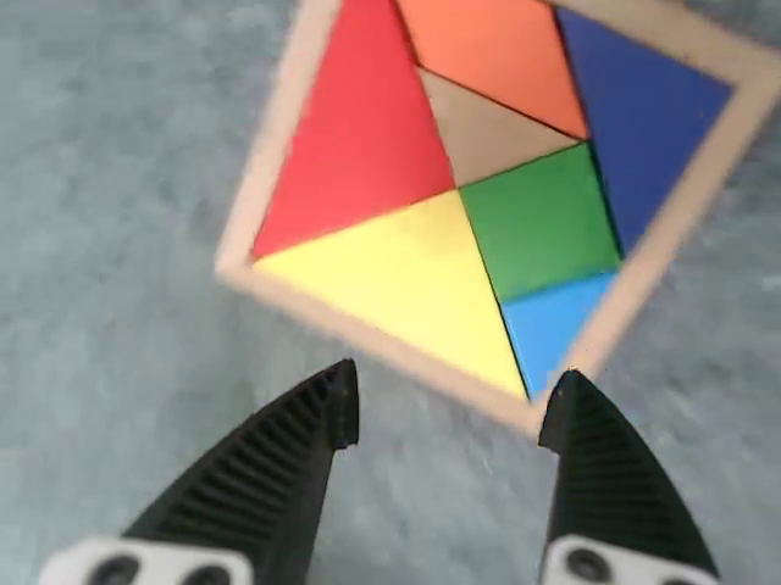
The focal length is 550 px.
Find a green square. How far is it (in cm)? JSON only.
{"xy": [537, 226], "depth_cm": 17.2}
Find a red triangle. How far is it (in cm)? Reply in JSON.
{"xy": [355, 134], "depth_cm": 18.0}
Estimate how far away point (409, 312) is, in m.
0.192
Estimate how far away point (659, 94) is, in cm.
15.3
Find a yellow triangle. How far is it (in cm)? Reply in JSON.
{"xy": [403, 280], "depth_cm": 19.0}
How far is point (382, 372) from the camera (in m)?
0.208
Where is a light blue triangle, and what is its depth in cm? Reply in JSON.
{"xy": [554, 323], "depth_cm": 17.8}
